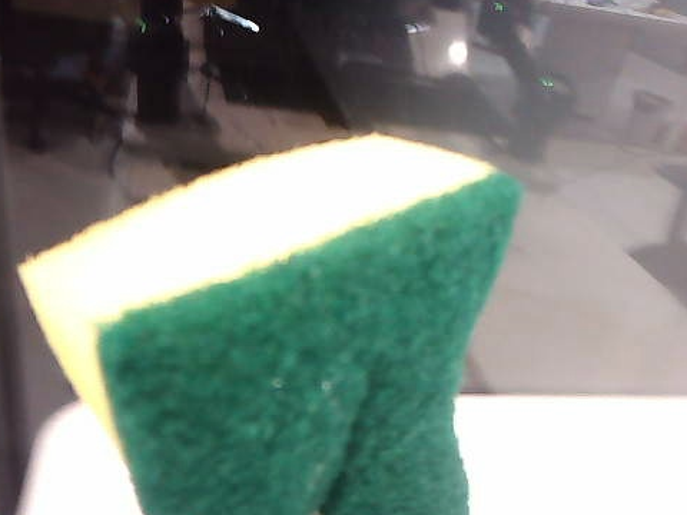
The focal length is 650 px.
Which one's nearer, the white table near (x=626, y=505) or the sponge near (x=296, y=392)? The sponge
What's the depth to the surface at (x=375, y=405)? Approximately 3.5 inches
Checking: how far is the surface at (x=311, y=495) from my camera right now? Approximately 3.4 inches
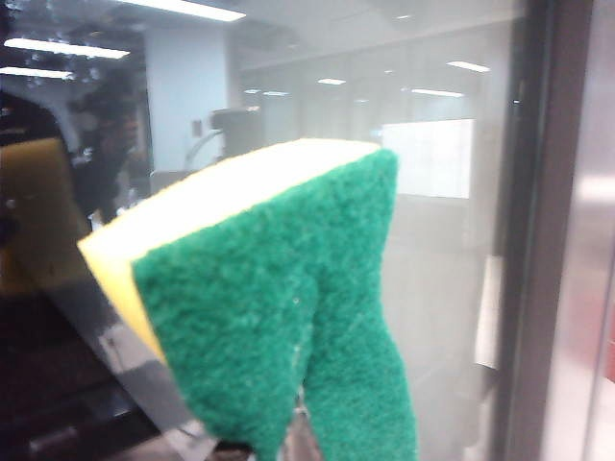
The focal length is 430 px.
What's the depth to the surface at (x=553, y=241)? Approximately 22.5 inches
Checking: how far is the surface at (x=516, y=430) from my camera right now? Approximately 25.3 inches
